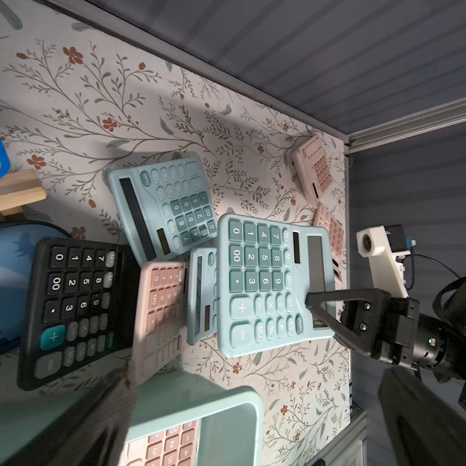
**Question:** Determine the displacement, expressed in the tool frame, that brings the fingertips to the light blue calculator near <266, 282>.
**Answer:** Right 0.4 inches, down 2.3 inches, forward 5.2 inches.

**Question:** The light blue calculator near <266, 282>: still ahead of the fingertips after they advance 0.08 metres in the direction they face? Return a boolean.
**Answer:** True

